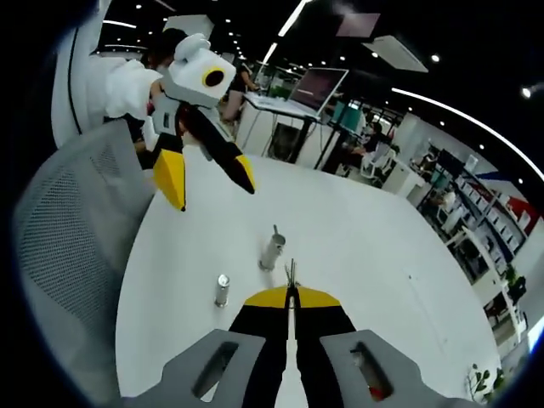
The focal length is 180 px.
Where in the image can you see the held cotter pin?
[291,274]

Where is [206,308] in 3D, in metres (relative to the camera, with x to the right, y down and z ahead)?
(-0.094, 0.124, 0.186)

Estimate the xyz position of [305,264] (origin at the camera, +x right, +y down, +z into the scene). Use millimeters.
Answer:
(39, 97, 301)

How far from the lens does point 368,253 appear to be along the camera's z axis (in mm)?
385

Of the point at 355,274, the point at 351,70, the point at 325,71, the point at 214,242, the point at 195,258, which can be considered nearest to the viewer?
the point at 195,258

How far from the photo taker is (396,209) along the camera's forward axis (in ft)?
2.301

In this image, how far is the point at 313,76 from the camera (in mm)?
704

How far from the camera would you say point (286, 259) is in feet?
0.972

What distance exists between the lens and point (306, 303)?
0.292 feet

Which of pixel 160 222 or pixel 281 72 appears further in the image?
pixel 281 72

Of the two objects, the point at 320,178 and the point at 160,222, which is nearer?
the point at 160,222

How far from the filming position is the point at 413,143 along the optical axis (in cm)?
405.6

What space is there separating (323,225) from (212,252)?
0.834ft

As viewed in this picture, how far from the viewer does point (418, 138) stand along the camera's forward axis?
393.3 centimetres

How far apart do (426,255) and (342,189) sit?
1.332 ft

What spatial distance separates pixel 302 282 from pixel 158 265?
21.8 cm

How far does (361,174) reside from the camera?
229.5 cm

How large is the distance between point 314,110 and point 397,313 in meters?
0.715
